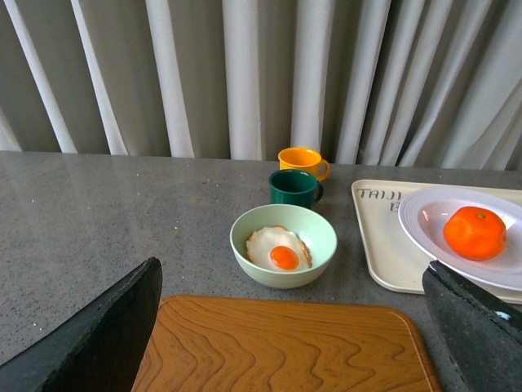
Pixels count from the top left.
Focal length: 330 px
Which is closer to your fingertips, the wooden cutting board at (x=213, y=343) or the orange at (x=474, y=232)?
Answer:
wooden cutting board
